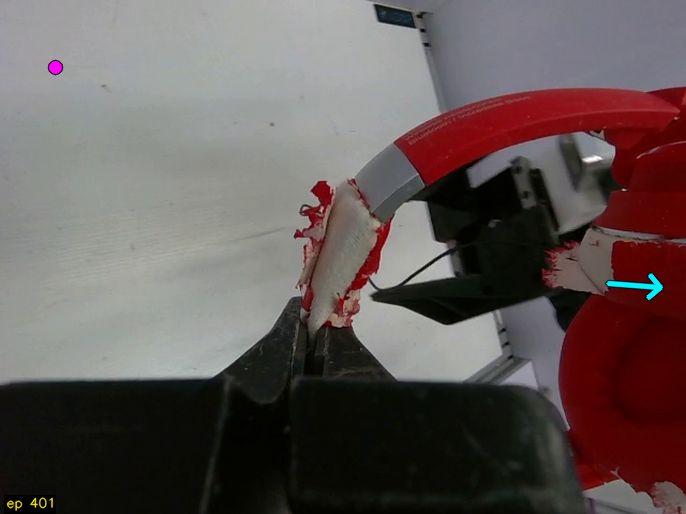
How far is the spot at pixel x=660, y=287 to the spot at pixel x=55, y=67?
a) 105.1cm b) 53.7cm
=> b
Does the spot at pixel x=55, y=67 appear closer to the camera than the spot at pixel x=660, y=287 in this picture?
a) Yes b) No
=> b
